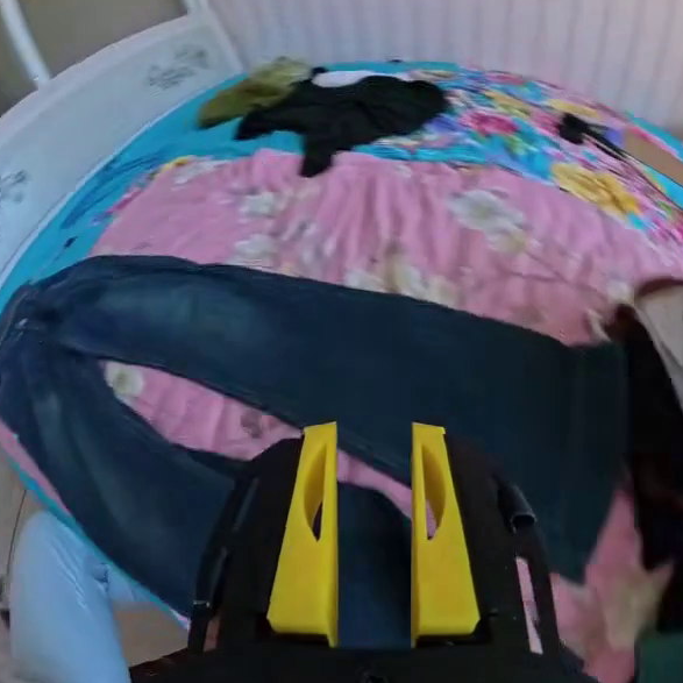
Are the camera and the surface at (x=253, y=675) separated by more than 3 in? No
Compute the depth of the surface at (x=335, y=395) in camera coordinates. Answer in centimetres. Roughly 35.8 cm
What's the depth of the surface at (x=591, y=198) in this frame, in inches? Roughly 21.2 in
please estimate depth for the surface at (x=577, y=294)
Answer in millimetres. Roughly 389 mm
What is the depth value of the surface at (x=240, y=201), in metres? Roughly 0.623 m
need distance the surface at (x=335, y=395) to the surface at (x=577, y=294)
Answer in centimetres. Roughly 36.0 cm
